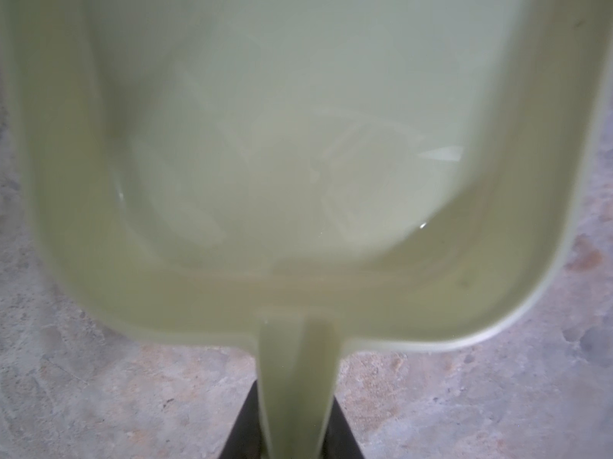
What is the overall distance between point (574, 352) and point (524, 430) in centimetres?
5.2

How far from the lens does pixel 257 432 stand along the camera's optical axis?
6.9 centimetres

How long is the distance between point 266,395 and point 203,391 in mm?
89

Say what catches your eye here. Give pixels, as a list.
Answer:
- pale green dustpan (288,159)

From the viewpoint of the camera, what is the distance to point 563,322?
122 mm

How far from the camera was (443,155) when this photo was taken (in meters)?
0.09

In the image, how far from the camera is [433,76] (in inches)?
3.39

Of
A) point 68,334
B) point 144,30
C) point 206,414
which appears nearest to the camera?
point 144,30

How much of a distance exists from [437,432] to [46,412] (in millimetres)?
228

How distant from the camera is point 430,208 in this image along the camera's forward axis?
0.10m

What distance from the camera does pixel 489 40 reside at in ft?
0.28

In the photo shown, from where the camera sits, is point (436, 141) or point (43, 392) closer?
point (436, 141)

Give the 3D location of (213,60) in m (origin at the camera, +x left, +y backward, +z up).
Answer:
(0.030, -0.082, 0.050)

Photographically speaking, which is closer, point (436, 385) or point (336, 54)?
point (336, 54)

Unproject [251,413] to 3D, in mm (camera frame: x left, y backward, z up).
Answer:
(17, -73, -52)

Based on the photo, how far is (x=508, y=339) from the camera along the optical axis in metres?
0.12

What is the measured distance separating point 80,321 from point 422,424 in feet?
0.61

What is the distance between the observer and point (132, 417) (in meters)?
0.14
